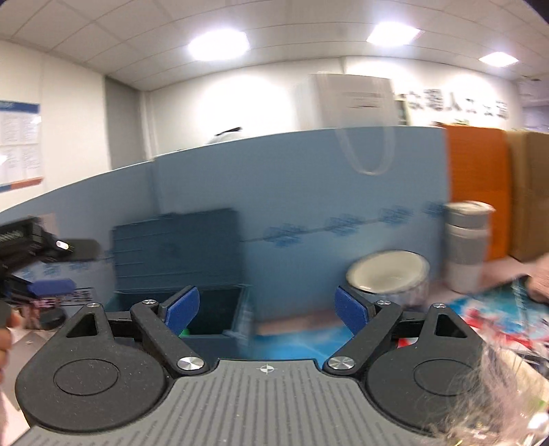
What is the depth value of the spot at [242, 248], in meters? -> 0.329
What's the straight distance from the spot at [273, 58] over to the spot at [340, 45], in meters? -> 1.067
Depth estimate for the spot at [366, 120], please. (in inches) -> 13.8
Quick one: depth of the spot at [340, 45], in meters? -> 3.001
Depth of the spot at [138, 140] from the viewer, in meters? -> 3.557
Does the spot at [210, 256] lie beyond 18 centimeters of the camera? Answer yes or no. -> yes
